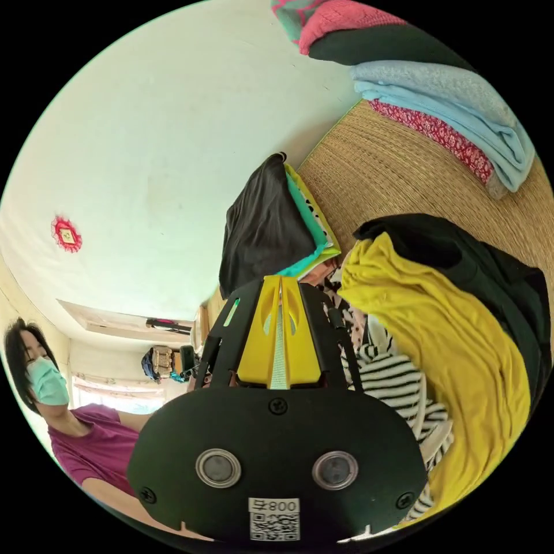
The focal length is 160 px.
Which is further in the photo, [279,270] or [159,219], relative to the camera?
[159,219]

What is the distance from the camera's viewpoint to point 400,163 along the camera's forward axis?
16.1 centimetres

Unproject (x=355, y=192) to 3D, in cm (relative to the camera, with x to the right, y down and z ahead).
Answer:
(13.9, -15.4, 23.4)

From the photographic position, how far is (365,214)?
22.0 centimetres

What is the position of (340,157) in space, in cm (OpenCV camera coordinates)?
(13.5, -25.6, 25.8)

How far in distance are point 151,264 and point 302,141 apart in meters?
0.782

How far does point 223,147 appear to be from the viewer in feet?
1.036

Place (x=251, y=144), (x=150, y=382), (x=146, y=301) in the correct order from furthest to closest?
1. (x=150, y=382)
2. (x=146, y=301)
3. (x=251, y=144)

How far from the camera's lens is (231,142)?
1.011 ft

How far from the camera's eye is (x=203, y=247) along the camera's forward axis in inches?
24.79

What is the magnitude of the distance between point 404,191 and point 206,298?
3.878 ft

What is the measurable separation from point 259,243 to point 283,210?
64mm

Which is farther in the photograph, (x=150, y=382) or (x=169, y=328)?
(x=150, y=382)

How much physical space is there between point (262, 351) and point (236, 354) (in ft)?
0.039

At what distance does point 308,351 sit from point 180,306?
1318 millimetres

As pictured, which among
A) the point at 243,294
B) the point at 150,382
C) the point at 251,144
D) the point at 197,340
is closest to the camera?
the point at 243,294

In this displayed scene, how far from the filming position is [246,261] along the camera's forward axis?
0.277m

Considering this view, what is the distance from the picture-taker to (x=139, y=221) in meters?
0.422

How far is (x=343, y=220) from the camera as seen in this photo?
0.840 ft

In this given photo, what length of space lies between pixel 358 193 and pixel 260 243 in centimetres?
19.1

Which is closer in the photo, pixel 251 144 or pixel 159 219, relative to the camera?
pixel 251 144

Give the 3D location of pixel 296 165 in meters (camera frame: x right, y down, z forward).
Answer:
(0.061, -0.335, 0.393)

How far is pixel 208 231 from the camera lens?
0.562m
